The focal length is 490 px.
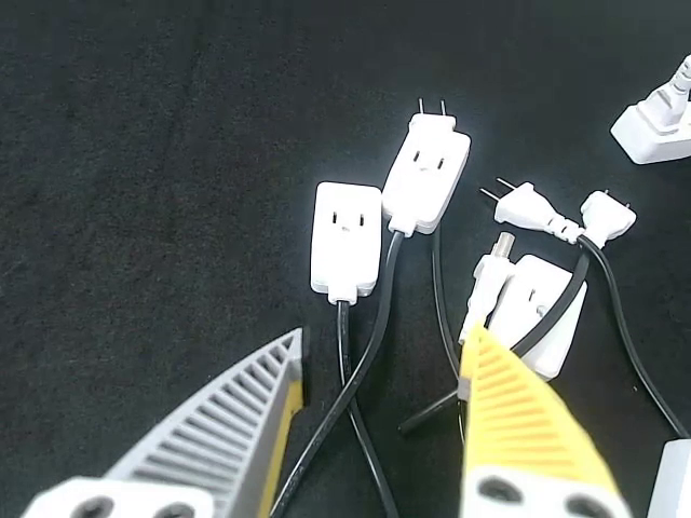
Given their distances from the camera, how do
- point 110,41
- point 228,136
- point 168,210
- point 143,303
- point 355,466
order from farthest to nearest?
1. point 110,41
2. point 228,136
3. point 168,210
4. point 143,303
5. point 355,466

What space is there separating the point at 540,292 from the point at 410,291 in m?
0.05

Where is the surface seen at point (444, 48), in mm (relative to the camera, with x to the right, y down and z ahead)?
(68, -127, 305)

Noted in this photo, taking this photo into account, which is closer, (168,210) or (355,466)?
(355,466)

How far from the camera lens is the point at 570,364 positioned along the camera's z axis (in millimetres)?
214

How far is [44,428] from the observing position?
0.598ft

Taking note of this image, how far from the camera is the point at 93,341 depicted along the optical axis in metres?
0.20

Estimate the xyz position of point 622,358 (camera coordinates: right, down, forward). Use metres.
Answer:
(0.128, 0.047, 0.218)

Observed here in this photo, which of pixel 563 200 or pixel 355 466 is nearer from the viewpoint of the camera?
pixel 355 466

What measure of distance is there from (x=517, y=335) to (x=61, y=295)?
189mm

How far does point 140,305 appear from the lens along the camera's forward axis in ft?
0.68

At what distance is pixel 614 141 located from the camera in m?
0.28

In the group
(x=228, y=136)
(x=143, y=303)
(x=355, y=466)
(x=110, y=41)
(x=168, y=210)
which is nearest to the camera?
(x=355, y=466)

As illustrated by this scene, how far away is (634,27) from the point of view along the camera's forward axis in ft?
1.10

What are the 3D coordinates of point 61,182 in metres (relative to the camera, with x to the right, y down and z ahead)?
(-0.129, -0.033, 0.232)

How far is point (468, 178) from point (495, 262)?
64 millimetres

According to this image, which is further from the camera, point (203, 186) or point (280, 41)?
point (280, 41)

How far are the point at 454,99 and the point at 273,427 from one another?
0.782ft

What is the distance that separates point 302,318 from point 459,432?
7.8 cm

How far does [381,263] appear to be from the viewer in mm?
226

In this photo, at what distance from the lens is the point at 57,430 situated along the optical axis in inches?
7.18

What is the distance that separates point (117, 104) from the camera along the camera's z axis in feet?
0.85

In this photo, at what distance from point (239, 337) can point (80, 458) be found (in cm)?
7.1
